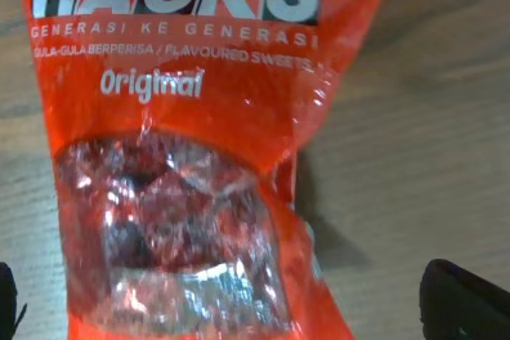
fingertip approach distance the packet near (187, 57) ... 0.040 metres
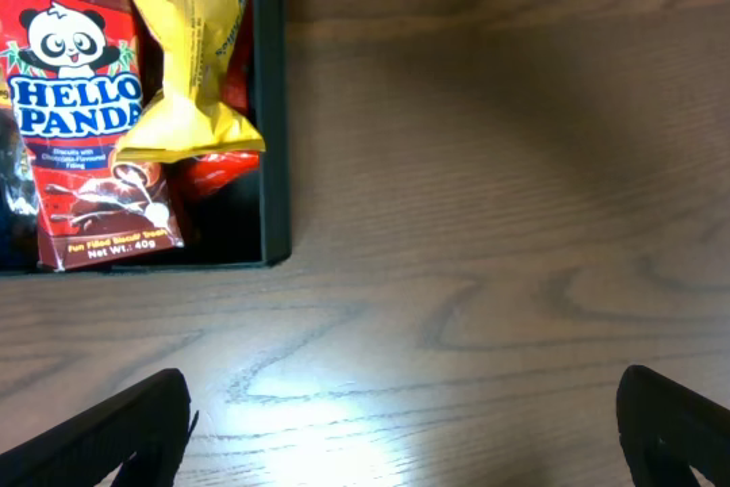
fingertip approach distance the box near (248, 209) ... 0.208 metres
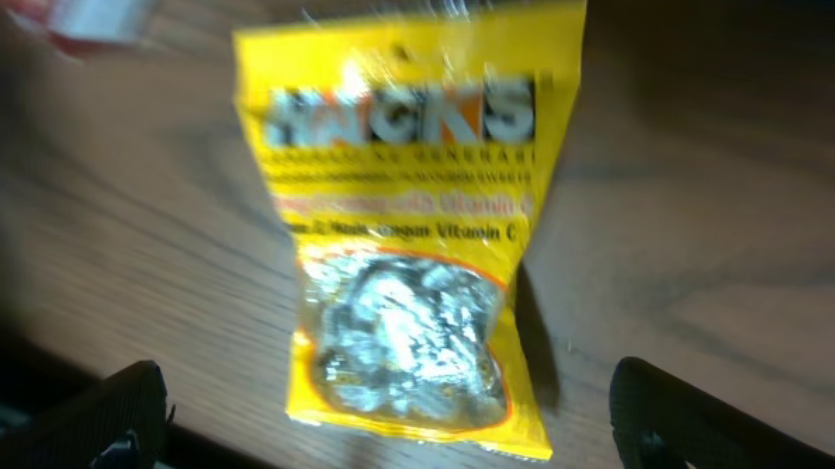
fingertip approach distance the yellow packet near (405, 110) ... 0.069 metres
